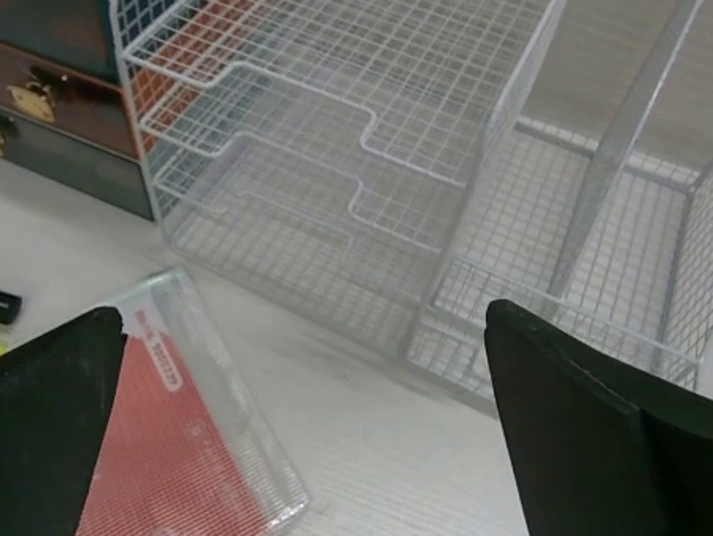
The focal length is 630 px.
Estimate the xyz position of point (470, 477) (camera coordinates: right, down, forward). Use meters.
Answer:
(0.078, 0.144, 0.445)

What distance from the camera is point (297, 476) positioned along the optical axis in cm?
43.4

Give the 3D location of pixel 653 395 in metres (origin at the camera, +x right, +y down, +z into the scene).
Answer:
(0.041, 0.018, 0.090)

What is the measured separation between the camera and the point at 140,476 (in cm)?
42.2

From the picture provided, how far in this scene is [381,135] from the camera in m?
0.617

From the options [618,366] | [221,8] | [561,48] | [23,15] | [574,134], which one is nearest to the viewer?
[618,366]

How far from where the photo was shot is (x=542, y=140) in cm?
63.3

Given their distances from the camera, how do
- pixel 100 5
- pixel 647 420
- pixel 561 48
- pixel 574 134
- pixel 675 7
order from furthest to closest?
pixel 574 134 → pixel 561 48 → pixel 675 7 → pixel 100 5 → pixel 647 420

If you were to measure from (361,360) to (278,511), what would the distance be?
12.5 cm

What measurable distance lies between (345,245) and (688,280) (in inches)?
11.45

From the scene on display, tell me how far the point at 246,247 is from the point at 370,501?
0.228m

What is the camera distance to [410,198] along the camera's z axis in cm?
58.1

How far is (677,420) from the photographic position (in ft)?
0.258

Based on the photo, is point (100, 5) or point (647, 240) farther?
point (647, 240)

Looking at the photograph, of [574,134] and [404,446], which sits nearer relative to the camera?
[404,446]

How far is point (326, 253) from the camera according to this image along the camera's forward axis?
538mm

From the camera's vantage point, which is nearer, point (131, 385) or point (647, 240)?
point (131, 385)

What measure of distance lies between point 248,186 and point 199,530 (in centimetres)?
29.3

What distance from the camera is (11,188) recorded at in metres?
0.545

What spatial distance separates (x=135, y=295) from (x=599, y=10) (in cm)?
46.0

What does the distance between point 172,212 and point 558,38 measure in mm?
381

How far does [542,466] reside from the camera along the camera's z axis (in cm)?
11.4

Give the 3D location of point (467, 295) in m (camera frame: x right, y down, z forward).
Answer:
(0.091, 0.022, 0.525)
